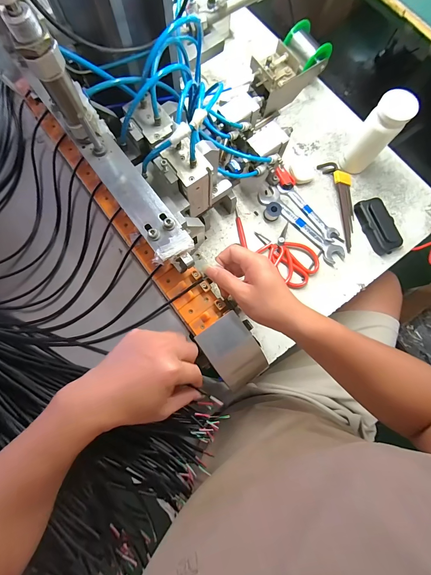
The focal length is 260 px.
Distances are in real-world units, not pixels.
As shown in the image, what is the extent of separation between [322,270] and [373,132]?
0.241 meters

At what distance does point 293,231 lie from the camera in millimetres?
497

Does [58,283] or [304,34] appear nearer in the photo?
[58,283]

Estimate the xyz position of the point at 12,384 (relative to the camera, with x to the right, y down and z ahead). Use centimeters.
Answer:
(-24.1, 11.4, 29.8)

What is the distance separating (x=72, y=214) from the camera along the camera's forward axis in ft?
1.195

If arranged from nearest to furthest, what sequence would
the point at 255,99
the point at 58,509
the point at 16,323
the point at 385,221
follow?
the point at 58,509
the point at 16,323
the point at 255,99
the point at 385,221

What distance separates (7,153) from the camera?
1.233 feet

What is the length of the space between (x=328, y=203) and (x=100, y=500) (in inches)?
22.91

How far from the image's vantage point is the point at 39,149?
0.376m

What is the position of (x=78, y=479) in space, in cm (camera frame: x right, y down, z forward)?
(-15.1, 21.0, 28.4)

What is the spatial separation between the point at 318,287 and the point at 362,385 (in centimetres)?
19.9

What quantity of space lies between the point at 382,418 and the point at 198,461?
0.794 ft

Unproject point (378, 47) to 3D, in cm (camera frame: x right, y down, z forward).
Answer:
(81.8, -121.1, 130.7)

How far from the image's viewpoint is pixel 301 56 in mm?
512

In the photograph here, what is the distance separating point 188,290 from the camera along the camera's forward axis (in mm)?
340

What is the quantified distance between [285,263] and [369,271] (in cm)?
15.9

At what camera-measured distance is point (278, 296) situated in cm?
29.8

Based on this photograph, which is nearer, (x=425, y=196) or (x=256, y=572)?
(x=256, y=572)

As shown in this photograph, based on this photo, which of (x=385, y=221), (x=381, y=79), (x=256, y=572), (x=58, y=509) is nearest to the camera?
(x=256, y=572)

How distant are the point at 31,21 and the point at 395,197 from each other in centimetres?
60.0

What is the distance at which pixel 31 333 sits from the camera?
328 mm

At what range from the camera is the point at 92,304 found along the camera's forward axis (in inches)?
13.48

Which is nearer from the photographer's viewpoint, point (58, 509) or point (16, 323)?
point (58, 509)
